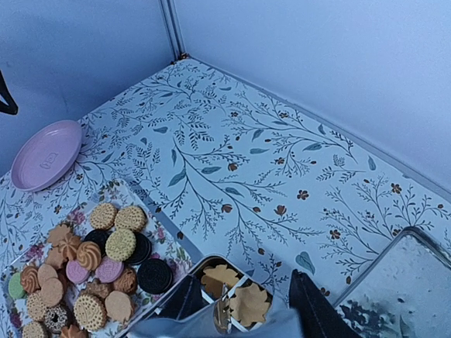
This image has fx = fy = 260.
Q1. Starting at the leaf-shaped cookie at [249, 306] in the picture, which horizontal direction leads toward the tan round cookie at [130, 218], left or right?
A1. Left

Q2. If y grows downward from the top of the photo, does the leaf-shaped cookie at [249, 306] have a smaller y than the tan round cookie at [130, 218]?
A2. No

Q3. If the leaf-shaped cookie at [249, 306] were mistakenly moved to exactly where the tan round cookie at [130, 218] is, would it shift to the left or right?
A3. Left

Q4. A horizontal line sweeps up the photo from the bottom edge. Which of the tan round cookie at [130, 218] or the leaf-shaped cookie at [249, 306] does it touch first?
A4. The leaf-shaped cookie

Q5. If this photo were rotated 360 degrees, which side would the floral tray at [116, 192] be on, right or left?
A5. Left

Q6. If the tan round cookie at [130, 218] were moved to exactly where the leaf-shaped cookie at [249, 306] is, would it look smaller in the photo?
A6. No

